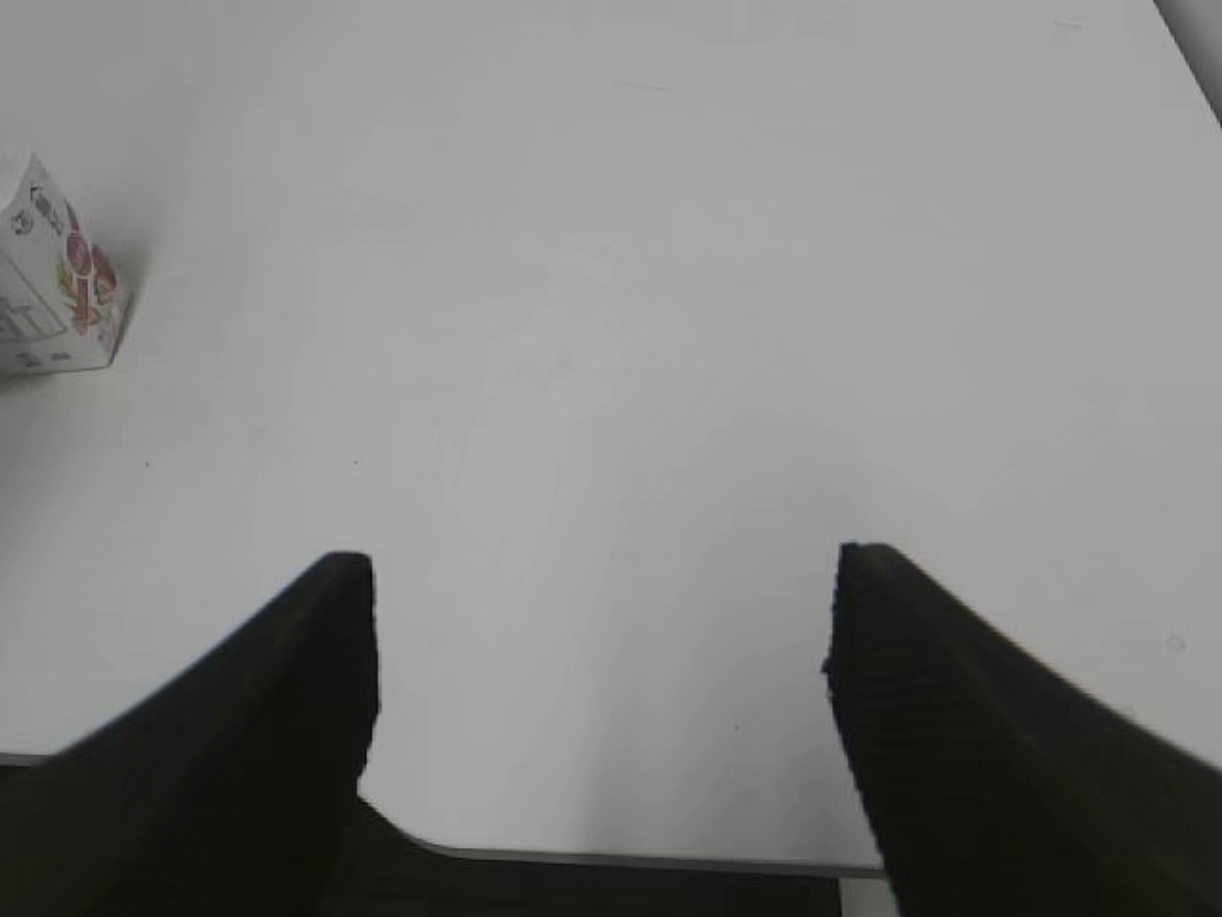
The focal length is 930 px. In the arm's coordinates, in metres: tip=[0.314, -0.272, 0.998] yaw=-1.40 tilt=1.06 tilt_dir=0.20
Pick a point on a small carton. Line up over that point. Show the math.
Small carton: pixel (56, 277)
Spot straight below the gripper: (628, 911)
Error right in the picture ≈ -0.229 m
Error up in the picture ≈ 0.232 m
Picture right, in the arm's axes = (cos(yaw), sin(yaw)) = (cos(-1.40), sin(-1.40)) = (0.170, -0.985)
Picture up, in the arm's axes = (-sin(yaw), cos(yaw)) = (0.985, 0.170)
Move = error right × picture right + error up × picture up = -0.229 × (0.170, -0.985) + 0.232 × (0.985, 0.170) = (0.190, 0.265) m
Goal = tip + move = (0.314, -0.272) + (0.190, 0.265) = (0.504, -0.007) m
Length of the move = √(0.190² + 0.265²) = 0.326 m
Lined up before the move (within 0.02 m)? 0.326 ≥ 0.02, so no
